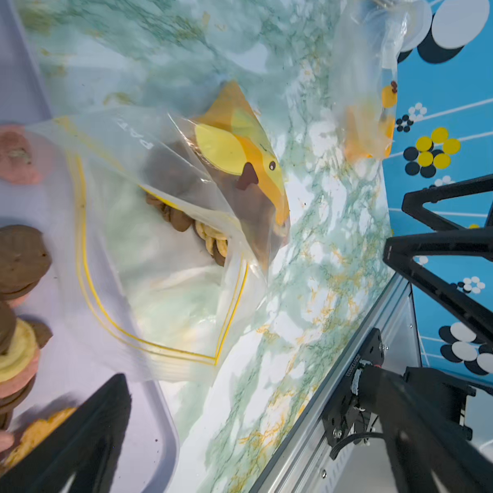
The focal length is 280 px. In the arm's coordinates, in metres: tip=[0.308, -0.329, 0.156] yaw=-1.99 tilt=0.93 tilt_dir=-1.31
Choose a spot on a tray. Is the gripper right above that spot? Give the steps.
Tray: pixel (12, 100)
Where the gripper would land: (105, 320)
Offset right in the picture: about -0.054 m
Offset up in the picture: about 0.124 m
Picture right, in the arm's axes = (cos(yaw), sin(yaw)) = (cos(-1.99), sin(-1.99)) = (-0.407, -0.913)
Picture up, in the arm's axes = (-sin(yaw), cos(yaw)) = (0.913, -0.407)
Move = offset right * picture right + offset up * picture up = -0.054 * (-0.407, -0.913) + 0.124 * (0.913, -0.407) = (0.135, -0.001) m
Goal = tip + move = (0.308, -0.329) + (0.135, -0.001) = (0.443, -0.330) m
Length of the move = sqrt(0.135^2 + (-0.001)^2) = 0.135 m
Lined up (within 0.02 m)? 0.135 >= 0.02, so no
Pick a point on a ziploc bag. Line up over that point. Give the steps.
Ziploc bag: pixel (371, 26)
Where the gripper would land: (105, 320)
Offset right in the picture: about 0.304 m
Offset up in the picture: about 0.325 m
Picture right, in the arm's axes = (cos(yaw), sin(yaw)) = (cos(-1.99), sin(-1.99)) = (-0.407, -0.913)
Picture up, in the arm's axes = (-sin(yaw), cos(yaw)) = (0.913, -0.407)
Move = offset right * picture right + offset up * picture up = 0.304 * (-0.407, -0.913) + 0.325 * (0.913, -0.407) = (0.173, -0.410) m
Goal = tip + move = (0.308, -0.329) + (0.173, -0.410) = (0.481, -0.739) m
Length of the move = sqrt(0.173^2 + (-0.410)^2) = 0.445 m
Lined up before moving (within 0.02 m)? 0.445 >= 0.02, so no
